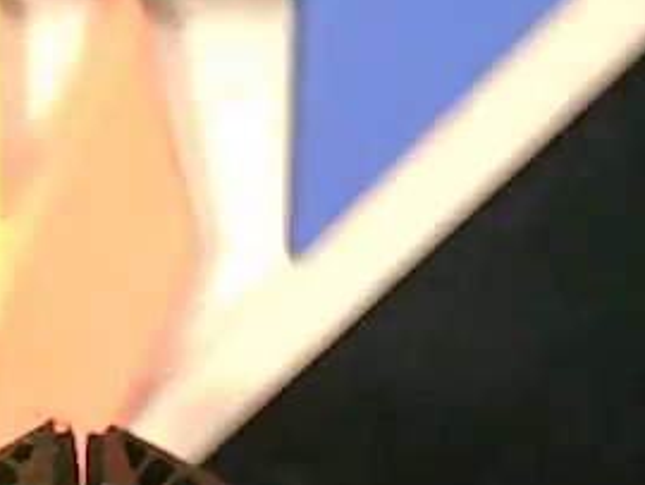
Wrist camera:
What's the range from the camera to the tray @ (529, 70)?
It's 15.3 centimetres away.

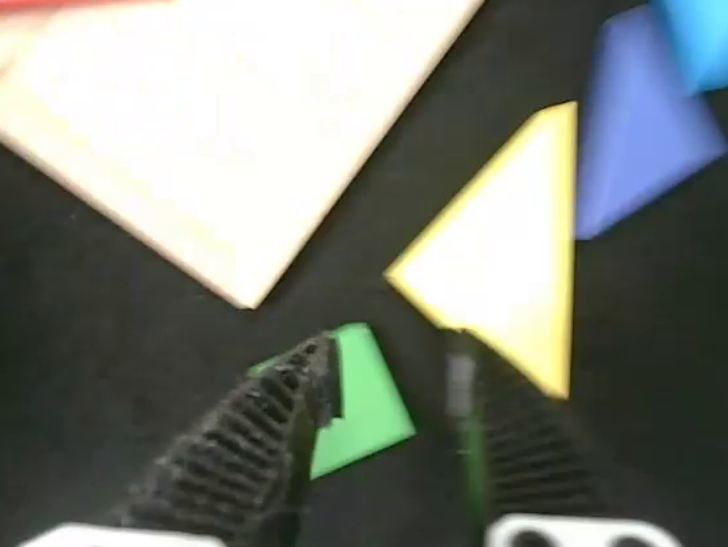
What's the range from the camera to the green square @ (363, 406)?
It's 17.4 centimetres away.

